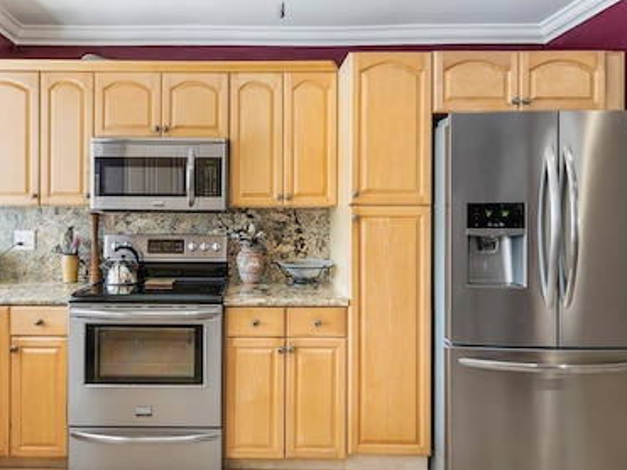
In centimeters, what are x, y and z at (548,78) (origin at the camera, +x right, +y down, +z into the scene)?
(117, -81, 258)

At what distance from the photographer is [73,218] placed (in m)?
2.83

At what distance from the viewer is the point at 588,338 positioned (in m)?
2.38

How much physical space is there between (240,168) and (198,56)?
91 cm

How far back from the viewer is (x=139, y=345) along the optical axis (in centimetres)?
228

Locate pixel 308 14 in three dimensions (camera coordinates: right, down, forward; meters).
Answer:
(-0.05, -1.36, 2.83)

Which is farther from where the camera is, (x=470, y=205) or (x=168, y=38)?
(x=168, y=38)

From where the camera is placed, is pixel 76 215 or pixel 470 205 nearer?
pixel 470 205

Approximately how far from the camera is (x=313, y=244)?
3.06 m

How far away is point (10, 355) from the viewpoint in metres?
2.18

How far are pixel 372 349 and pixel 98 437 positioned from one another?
57.9 inches

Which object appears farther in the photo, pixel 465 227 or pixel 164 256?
pixel 164 256

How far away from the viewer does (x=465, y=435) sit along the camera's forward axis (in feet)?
7.79

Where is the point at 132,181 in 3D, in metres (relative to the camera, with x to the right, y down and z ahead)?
(-1.06, -0.31, 2.52)

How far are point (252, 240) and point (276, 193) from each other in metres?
0.37

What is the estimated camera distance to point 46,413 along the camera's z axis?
2.22 meters

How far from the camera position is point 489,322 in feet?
7.72

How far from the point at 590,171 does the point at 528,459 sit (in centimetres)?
136

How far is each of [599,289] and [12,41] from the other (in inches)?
143

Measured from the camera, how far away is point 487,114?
232cm

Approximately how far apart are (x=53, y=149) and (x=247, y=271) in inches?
54.1
